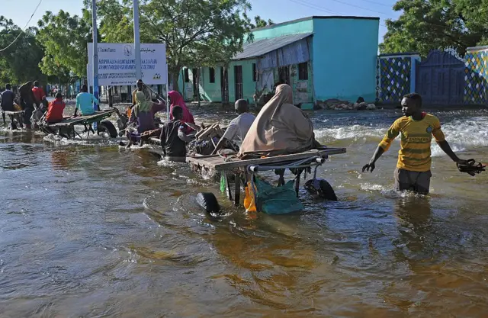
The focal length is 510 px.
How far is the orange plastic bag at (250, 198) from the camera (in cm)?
653.5
